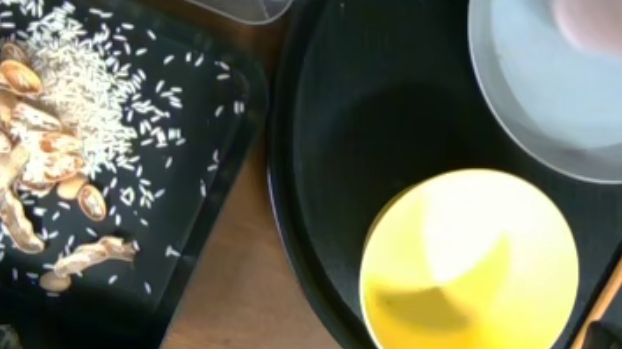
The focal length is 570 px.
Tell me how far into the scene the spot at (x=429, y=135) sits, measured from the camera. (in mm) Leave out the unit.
338
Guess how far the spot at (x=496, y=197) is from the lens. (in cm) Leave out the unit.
31.8
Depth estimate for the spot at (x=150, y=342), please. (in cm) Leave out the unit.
32.2
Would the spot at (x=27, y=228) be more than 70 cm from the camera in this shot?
No
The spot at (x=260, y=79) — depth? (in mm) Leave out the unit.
316
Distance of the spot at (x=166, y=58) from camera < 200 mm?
No
